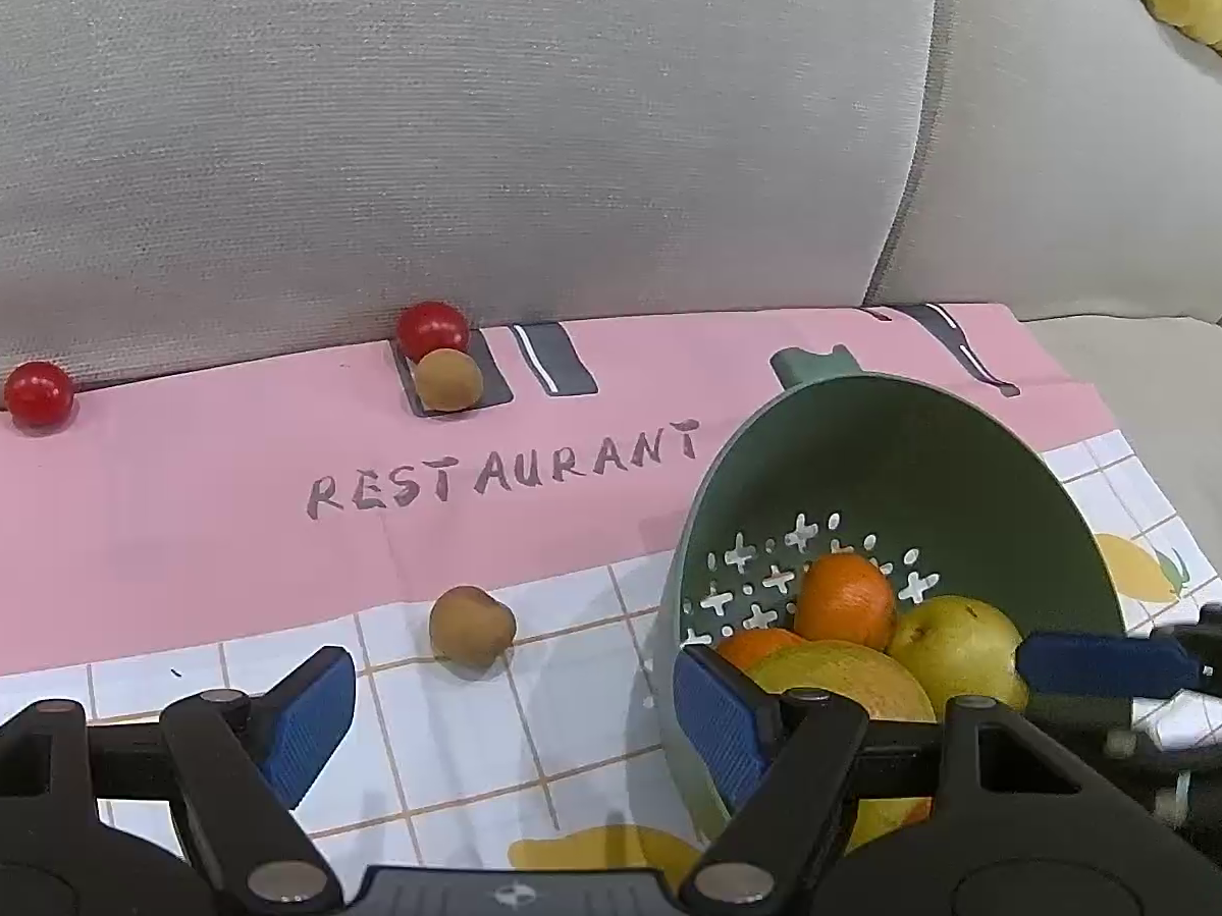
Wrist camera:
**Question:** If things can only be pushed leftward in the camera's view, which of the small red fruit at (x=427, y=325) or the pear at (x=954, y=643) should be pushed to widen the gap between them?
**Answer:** the small red fruit

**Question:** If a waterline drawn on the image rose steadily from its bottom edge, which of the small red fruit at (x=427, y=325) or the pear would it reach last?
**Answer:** the small red fruit

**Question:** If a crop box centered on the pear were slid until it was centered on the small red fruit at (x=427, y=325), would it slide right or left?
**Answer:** left

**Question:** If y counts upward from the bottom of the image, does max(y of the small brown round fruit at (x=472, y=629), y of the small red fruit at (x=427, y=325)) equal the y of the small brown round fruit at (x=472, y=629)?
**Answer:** no

